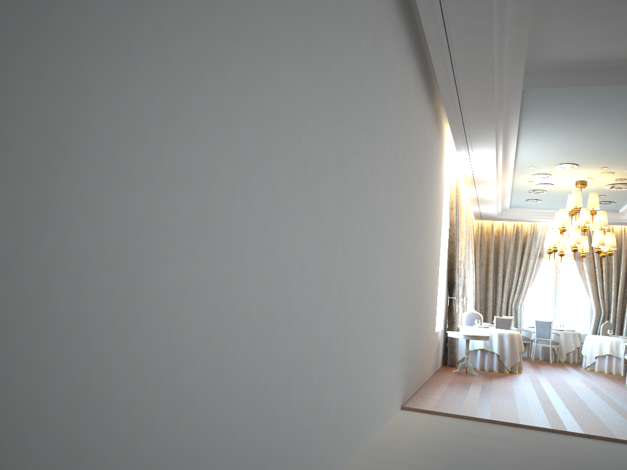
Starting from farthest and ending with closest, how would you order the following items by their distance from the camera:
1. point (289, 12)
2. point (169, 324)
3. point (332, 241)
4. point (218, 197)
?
point (332, 241)
point (289, 12)
point (218, 197)
point (169, 324)

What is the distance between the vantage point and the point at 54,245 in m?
1.38

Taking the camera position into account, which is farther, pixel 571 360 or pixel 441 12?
pixel 571 360

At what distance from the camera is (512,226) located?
56.3ft

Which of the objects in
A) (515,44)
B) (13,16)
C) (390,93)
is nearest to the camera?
(13,16)

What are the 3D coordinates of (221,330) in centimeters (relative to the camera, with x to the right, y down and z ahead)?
(-38, 40, 224)

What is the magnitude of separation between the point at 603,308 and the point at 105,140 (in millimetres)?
17168

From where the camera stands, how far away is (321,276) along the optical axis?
3.46 m

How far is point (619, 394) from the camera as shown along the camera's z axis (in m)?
9.40

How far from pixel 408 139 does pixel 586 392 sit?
19.7ft

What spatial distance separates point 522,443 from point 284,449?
3.49 m

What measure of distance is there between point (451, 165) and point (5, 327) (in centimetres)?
1089

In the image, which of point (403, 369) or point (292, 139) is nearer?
point (292, 139)

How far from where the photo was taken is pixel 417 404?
22.5 ft

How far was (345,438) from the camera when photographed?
420 cm

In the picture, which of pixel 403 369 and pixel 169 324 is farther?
pixel 403 369

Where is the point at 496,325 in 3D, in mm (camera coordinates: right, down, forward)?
(4407, 2177, 13092)

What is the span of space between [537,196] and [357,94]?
38.2 ft

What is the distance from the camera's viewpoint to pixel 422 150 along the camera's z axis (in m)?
7.32

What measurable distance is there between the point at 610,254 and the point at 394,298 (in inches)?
312

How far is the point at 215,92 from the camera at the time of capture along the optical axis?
2103mm

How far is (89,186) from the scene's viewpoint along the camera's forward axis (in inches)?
58.5

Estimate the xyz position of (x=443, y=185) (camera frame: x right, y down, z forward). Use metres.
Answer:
(2.39, -0.91, 10.01)
